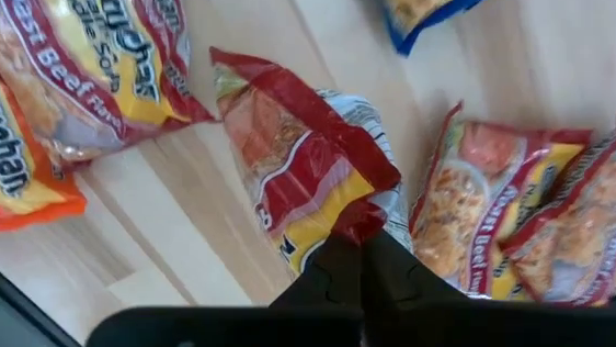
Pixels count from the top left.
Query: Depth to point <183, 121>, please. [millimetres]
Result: Looks like 196 mm.
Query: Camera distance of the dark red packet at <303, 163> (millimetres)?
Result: I'd estimate 111 mm.
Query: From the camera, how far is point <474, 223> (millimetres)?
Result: About 224 mm from the camera.
